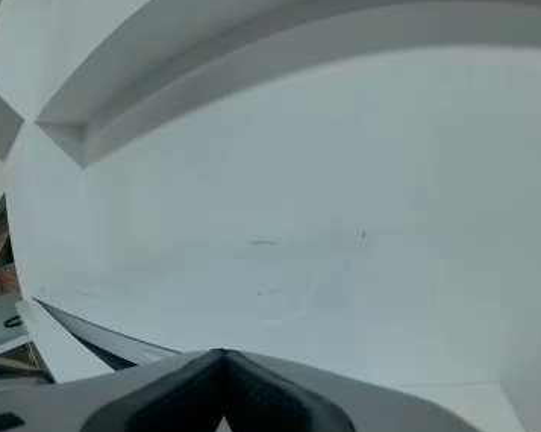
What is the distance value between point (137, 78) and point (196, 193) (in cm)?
35.3

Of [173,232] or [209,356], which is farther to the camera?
[173,232]

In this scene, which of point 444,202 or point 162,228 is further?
point 162,228

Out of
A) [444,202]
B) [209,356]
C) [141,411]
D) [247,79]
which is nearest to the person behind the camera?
[141,411]

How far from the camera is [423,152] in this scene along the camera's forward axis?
0.33m

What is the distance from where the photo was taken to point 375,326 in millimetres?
358

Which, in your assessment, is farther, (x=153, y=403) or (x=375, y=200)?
(x=375, y=200)

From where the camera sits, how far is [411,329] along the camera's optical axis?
1.110 feet

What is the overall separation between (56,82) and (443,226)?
2.807ft

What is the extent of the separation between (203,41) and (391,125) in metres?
0.41

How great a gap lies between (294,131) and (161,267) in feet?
1.39

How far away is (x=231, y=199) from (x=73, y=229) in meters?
0.54

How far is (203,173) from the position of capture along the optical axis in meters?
0.45

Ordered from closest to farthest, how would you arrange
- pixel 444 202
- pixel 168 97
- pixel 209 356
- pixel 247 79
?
pixel 209 356 → pixel 444 202 → pixel 247 79 → pixel 168 97

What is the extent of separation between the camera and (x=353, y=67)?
34.7cm

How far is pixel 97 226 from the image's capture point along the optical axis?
1.905ft

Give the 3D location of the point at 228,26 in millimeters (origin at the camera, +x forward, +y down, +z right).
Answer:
(397, -392, -72)

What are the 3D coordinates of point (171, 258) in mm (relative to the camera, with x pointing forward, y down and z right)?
(489, 97, -226)

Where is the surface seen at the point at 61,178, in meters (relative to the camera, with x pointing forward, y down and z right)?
(0.524, -0.131, -0.629)

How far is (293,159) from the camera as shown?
0.39 m

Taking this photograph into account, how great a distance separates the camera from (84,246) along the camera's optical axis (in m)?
0.57

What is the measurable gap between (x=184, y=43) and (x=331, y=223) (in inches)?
18.70

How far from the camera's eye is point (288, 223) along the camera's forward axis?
400mm
